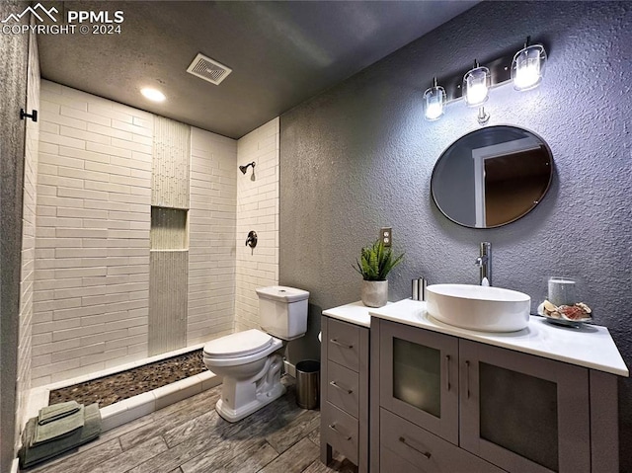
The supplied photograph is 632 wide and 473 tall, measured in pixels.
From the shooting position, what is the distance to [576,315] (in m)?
0.97

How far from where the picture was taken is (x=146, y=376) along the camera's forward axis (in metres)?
2.12

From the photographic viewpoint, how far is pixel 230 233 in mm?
3025

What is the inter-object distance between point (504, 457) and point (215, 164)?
316 centimetres

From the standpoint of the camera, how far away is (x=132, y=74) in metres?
1.91

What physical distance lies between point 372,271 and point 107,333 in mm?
2370

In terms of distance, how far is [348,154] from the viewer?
1.92 metres

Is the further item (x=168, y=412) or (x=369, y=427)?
(x=168, y=412)

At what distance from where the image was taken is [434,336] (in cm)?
102

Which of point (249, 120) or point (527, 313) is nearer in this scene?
point (527, 313)

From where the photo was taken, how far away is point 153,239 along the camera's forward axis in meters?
2.53

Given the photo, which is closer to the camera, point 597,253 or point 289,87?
point 597,253

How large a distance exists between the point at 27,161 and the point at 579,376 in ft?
9.13

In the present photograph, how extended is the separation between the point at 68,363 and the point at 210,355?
1.37 m

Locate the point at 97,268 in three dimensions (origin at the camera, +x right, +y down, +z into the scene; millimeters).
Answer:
(-1891, 273, 2176)

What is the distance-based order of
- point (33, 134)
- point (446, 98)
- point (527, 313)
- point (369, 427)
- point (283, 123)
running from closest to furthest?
point (527, 313) < point (369, 427) < point (446, 98) < point (33, 134) < point (283, 123)

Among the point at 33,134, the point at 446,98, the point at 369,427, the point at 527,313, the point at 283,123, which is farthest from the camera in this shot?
the point at 283,123

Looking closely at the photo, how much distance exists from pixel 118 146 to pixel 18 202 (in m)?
1.20

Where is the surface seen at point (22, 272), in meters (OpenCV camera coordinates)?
(-1.68, 0.20, 1.44)

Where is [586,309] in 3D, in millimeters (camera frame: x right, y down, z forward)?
(1046, 283, 975)

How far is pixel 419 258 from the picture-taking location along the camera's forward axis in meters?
1.52

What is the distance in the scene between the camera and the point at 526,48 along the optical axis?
1141mm

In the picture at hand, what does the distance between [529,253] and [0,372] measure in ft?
7.39
